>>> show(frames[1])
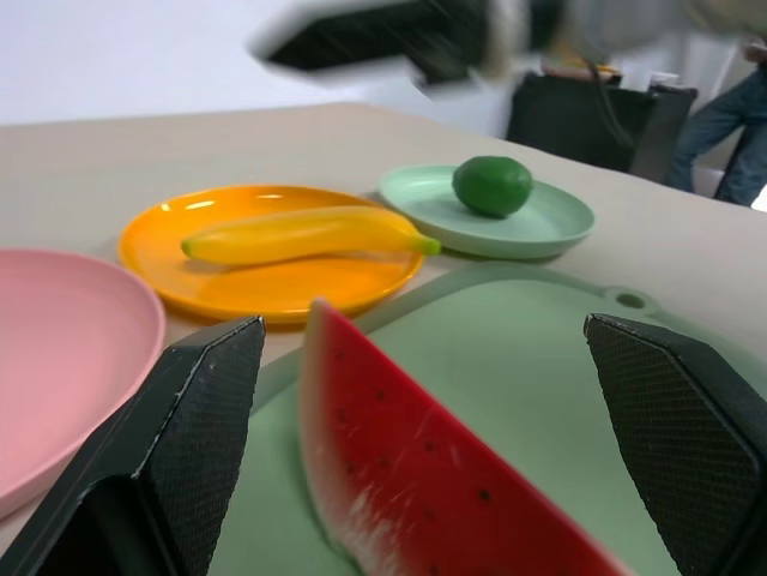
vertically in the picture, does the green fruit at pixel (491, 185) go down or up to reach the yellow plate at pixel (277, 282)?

down

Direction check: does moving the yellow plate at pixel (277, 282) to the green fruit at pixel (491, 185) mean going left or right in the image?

right

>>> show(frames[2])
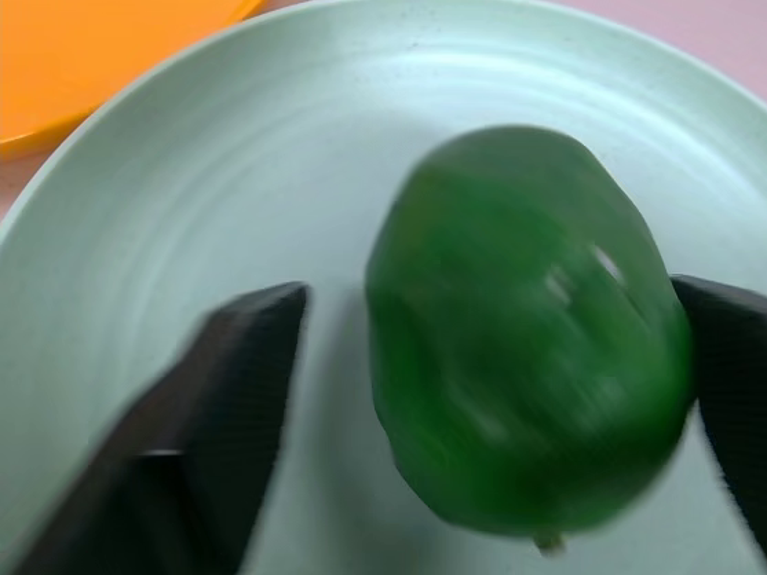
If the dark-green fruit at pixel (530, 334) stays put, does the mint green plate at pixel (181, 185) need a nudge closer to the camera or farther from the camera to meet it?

closer

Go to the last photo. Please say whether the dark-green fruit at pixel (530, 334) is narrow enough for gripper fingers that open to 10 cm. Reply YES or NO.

YES

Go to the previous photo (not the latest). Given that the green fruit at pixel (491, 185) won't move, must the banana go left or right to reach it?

right

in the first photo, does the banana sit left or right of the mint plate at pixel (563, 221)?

left

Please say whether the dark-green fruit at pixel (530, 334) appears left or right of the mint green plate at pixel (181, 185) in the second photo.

right

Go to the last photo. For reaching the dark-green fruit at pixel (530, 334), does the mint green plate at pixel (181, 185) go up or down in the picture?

down

